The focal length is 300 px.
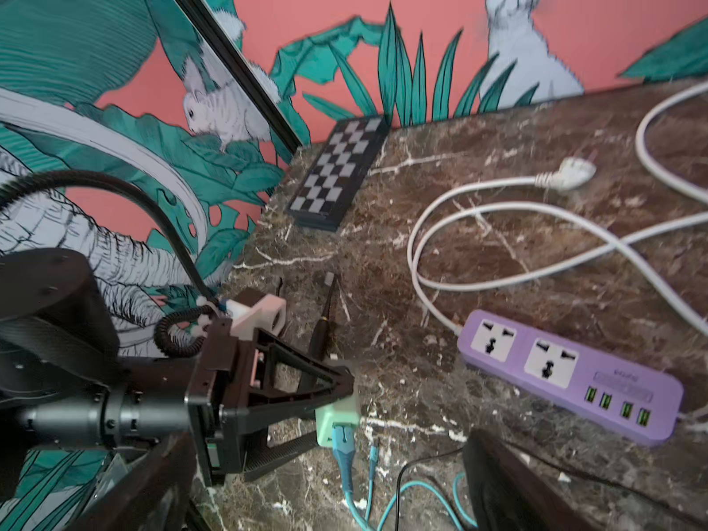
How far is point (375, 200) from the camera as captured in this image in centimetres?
55.2

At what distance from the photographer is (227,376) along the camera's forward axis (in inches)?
6.79

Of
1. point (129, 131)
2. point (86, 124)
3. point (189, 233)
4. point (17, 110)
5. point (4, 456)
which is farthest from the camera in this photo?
point (189, 233)

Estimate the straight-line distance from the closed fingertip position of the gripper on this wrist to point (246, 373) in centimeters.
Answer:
10.6

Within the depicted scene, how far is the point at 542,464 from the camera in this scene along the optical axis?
279 mm

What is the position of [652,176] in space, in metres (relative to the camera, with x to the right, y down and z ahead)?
(0.324, -0.090, 0.361)

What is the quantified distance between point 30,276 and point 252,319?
5.76 inches

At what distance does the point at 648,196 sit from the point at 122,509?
48.2 centimetres

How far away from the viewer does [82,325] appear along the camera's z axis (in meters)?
0.140

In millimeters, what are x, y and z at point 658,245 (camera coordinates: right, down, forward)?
(299, -18, 326)

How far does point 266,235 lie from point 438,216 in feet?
1.261

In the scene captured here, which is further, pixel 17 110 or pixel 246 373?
pixel 17 110

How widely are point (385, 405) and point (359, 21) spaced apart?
56.5 cm

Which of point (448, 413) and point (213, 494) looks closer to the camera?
point (448, 413)

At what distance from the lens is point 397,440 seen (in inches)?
13.37

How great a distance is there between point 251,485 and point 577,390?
0.396m

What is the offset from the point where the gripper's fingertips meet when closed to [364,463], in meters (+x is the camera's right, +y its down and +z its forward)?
(0.019, 0.161, 0.249)

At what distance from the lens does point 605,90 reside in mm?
450

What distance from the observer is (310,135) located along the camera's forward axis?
2.562 ft

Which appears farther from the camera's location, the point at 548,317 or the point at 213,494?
the point at 213,494

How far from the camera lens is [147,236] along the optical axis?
568mm

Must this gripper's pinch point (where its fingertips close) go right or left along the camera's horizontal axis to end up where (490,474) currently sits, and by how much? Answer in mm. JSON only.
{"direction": "right", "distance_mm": 45}

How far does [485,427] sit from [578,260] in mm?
192

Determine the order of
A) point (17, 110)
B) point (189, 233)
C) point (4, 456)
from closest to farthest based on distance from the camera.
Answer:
point (4, 456), point (17, 110), point (189, 233)

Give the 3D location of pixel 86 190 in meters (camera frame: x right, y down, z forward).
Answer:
(-0.472, -0.123, 0.483)

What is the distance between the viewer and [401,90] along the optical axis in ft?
1.931

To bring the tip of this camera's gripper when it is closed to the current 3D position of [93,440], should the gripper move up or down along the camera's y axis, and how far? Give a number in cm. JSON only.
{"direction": "down", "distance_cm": 4.6}
